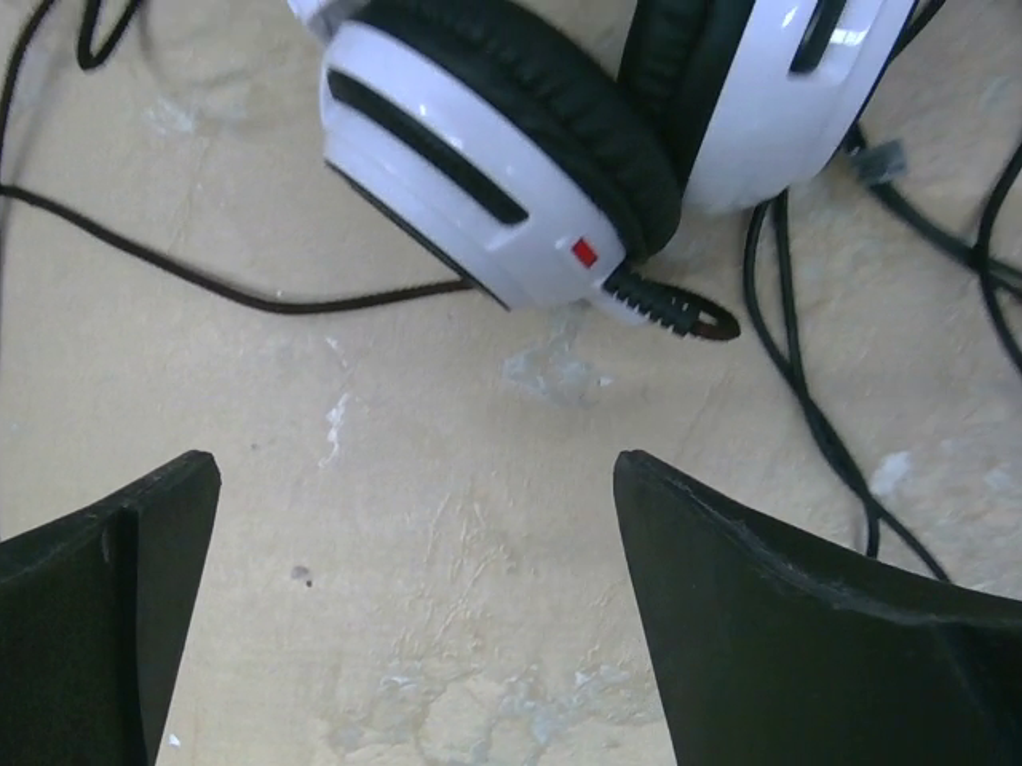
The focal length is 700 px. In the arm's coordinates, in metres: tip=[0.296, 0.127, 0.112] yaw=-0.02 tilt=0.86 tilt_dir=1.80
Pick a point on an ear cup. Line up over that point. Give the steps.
Ear cup: at (514, 59)
Spot straight below the gripper: (496, 415)
Offset right in the picture ≈ 0.020 m
Offset up in the picture ≈ 0.084 m
Picture right, in the arm's axes = (cos(yaw), sin(yaw)) = (cos(-0.02), sin(-0.02)) = (1.000, -0.020)
Picture up, in the arm's axes = (-sin(yaw), cos(yaw)) = (0.020, 1.000)
Move = offset right × picture right + offset up × picture up = 0.020 × (1.000, -0.020) + 0.084 × (0.020, 1.000) = (0.022, 0.084) m
Target = tip + move = (0.296, 0.127) + (0.022, 0.084) = (0.318, 0.211) m
Distance to move = √(0.022² + 0.084²) = 0.087 m
Lined up to begin with (within 0.02 m)? 0.087 ≥ 0.02, so no
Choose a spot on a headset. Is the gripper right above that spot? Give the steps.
Headset: at (534, 160)
Spot straight below the gripper: (496, 415)
Offset right in the picture ≈ 0.024 m
Offset up in the picture ≈ 0.064 m
Picture right, in the arm's axes = (cos(yaw), sin(yaw)) = (cos(-0.02), sin(-0.02)) = (1.000, -0.020)
Picture up, in the arm's axes = (-sin(yaw), cos(yaw)) = (0.020, 1.000)
Move = offset right × picture right + offset up × picture up = 0.024 × (1.000, -0.020) + 0.064 × (0.020, 1.000) = (0.025, 0.064) m
Target = tip + move = (0.296, 0.127) + (0.025, 0.064) = (0.321, 0.191) m
Distance to move = √(0.025² + 0.064²) = 0.069 m
Lined up (within 0.02 m)? 0.069 ≥ 0.02, so no
